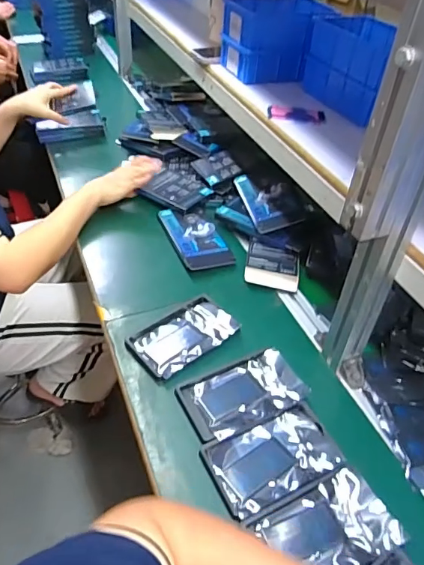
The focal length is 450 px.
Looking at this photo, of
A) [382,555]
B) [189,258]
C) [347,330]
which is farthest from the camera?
[189,258]

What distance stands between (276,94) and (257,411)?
60.9 centimetres

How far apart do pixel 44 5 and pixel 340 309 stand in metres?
1.430

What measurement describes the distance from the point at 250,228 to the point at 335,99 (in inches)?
10.68

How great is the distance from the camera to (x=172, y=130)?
106.5 cm

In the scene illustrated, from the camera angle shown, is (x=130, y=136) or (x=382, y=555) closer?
(x=382, y=555)

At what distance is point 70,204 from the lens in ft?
2.783

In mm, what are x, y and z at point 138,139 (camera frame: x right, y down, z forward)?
(-177, -344, 1079)

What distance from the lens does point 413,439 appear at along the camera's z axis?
0.591m

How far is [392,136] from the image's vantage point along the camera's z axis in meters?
0.414

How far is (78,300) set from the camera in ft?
3.215

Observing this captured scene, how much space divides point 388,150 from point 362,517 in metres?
0.403

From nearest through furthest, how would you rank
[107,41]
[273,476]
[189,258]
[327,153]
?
[273,476], [327,153], [189,258], [107,41]

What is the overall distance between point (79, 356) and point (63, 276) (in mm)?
229

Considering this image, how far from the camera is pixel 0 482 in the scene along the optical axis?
4.219 feet

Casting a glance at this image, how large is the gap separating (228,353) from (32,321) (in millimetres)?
490

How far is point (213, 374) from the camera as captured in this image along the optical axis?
64.7cm

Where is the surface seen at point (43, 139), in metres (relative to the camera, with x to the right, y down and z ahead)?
(-0.419, -0.356, 1.115)

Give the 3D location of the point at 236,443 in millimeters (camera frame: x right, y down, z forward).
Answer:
(31, 204, 569)

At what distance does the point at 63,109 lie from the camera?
42.07 inches

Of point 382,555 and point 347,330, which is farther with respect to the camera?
point 347,330

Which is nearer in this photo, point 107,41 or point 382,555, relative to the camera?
point 382,555

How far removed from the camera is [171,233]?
858 millimetres
